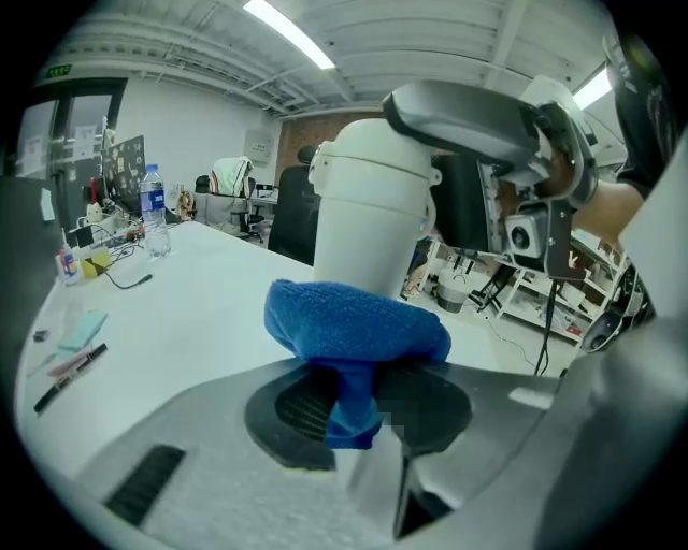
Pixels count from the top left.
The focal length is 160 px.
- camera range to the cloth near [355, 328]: 75 millimeters.
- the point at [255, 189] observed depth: 2763 millimeters.
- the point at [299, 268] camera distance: 374 millimeters.
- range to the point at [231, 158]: 1225 millimeters.
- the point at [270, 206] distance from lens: 2982 millimeters.
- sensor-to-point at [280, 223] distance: 838 millimeters.
